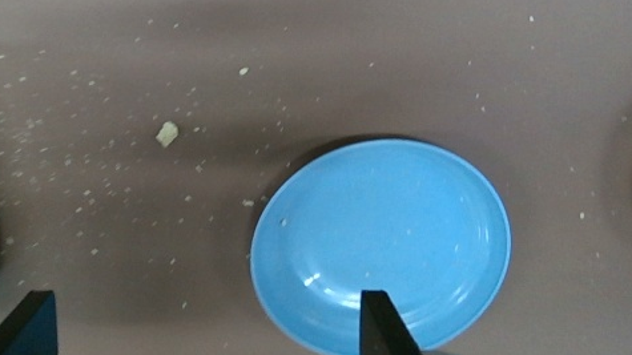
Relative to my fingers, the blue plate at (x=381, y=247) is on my right.
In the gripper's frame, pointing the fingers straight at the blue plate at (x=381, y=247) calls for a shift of 12.1 centimeters right and 7.3 centimeters down.
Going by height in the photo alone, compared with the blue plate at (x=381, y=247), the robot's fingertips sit lower.
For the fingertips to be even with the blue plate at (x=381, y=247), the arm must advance 24.3 centimeters.
